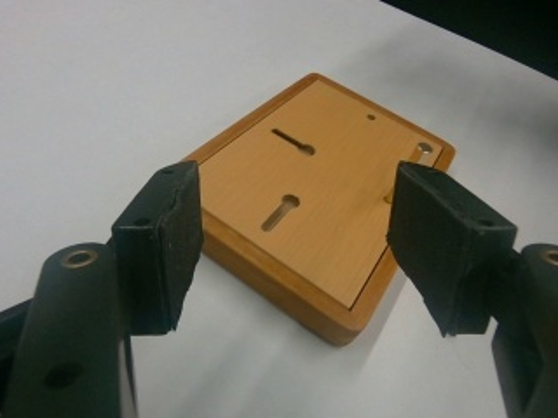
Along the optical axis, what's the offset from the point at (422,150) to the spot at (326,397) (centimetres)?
About -10.3 centimetres.

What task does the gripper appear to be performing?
The gripper appears to be positioned to grasp or work on the slotted wooden item between its fingers.

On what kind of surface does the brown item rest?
On a plain, pale grey or white surface

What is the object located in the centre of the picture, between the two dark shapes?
A wooden board with keyhole-shaped slots

